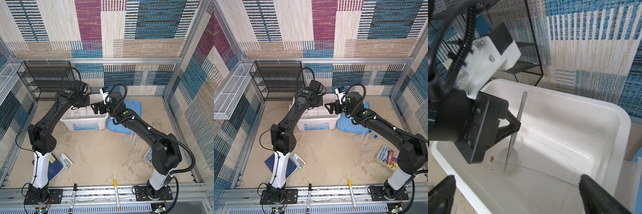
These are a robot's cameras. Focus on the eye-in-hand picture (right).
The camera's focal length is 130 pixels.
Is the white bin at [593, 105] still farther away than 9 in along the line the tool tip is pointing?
nope
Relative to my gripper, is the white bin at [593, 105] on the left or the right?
From what I can see, right.
